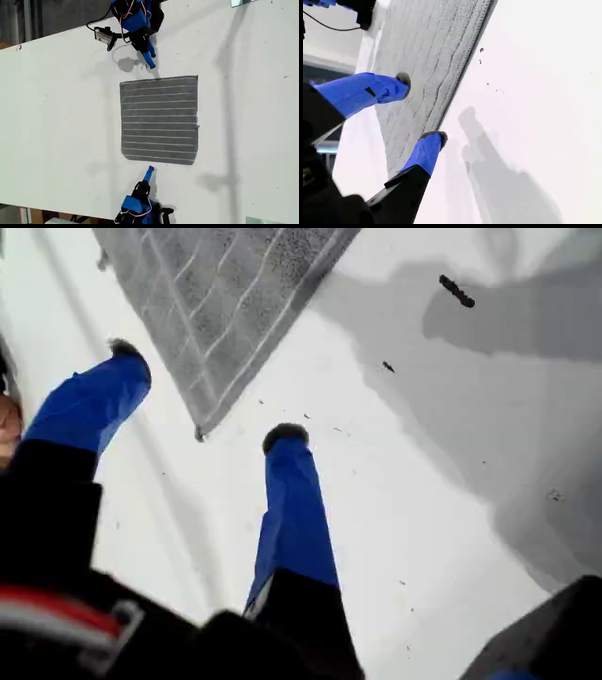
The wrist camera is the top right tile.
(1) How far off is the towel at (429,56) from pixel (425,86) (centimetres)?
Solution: 3.3 cm
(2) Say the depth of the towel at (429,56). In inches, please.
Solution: 8.9 in
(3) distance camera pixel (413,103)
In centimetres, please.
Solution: 24.2 cm
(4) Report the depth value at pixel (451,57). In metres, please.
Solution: 0.186 m
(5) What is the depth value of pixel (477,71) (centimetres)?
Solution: 15.6 cm
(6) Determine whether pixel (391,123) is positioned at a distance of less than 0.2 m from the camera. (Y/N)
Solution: N
